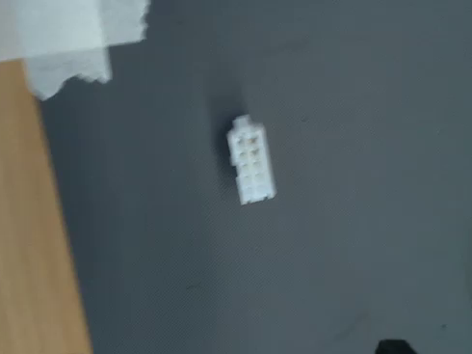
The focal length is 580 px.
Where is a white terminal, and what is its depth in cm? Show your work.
Position in the image: (249, 175)
Edges: (243, 115), (257, 200)
Size in pixels = √((257 - 243)² + (200 - 115)²) = 86 px
Real size ≈ 3.3 cm
Depth = focal length · real size / size in pixels = 580 · 3.3 / 86 = 22.3 cm
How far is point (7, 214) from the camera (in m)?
0.233
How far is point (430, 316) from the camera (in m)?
0.249
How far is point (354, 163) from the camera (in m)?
0.229
